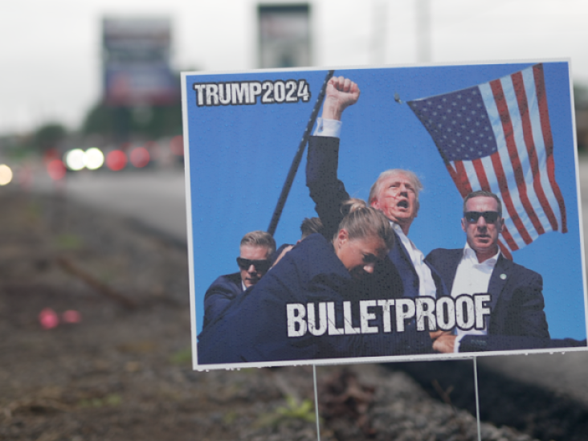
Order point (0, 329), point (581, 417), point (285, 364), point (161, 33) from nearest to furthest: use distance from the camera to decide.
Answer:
point (285, 364), point (581, 417), point (0, 329), point (161, 33)

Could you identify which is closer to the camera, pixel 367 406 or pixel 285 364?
pixel 285 364

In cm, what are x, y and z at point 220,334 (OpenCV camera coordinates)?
(-28, 43, 270)

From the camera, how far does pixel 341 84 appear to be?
2.72 meters

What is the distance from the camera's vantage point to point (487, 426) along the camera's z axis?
365cm

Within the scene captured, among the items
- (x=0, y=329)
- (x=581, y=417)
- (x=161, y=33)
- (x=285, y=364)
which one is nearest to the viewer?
(x=285, y=364)

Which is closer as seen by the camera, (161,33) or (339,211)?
(339,211)

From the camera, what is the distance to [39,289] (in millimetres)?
8139

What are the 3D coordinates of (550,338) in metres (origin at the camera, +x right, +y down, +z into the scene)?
(0.97, 0.45, 2.74)

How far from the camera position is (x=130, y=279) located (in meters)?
8.96

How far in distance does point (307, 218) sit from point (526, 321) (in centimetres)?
91

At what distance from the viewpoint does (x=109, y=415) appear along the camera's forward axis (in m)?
4.01

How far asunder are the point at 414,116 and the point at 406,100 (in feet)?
0.23

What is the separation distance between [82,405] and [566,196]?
2.91 meters

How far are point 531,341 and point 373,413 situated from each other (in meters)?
1.39

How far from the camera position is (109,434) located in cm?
372

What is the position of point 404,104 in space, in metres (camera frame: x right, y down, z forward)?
(0.42, -0.44, 2.75)

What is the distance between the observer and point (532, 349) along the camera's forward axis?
2706 mm

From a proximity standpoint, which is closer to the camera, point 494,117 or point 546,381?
point 494,117

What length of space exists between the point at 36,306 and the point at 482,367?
4607mm

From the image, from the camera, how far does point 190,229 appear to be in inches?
106

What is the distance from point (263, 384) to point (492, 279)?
7.22ft

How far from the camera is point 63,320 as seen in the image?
6611 millimetres
